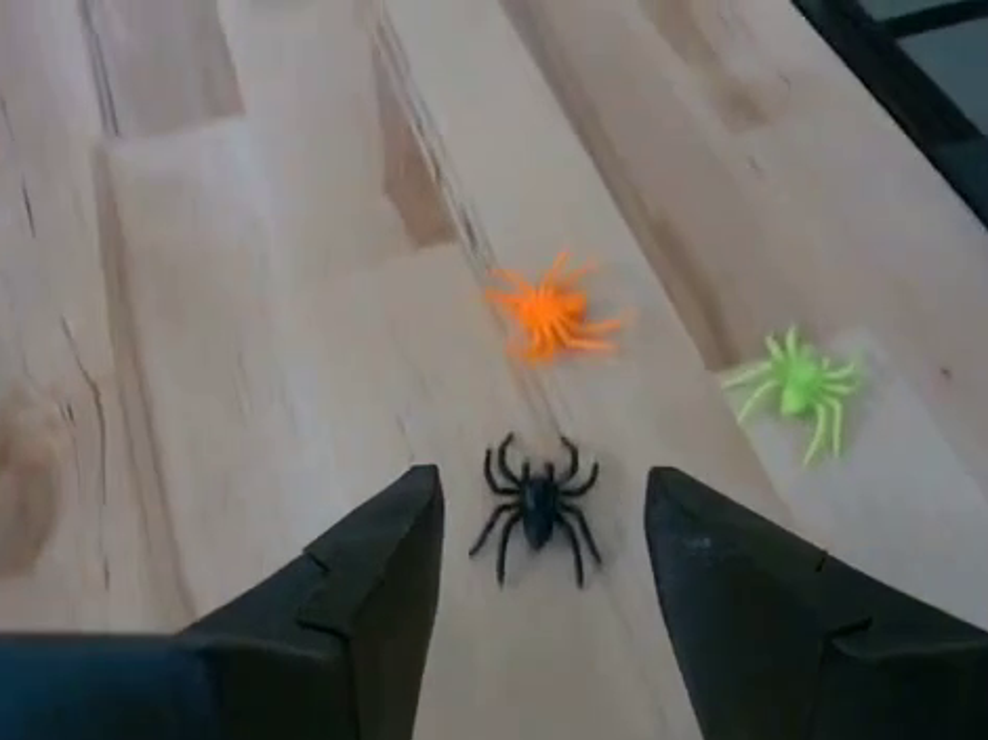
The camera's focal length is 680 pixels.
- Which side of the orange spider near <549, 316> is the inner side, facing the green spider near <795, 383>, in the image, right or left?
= right
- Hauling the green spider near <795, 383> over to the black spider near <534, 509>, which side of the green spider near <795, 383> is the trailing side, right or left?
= right
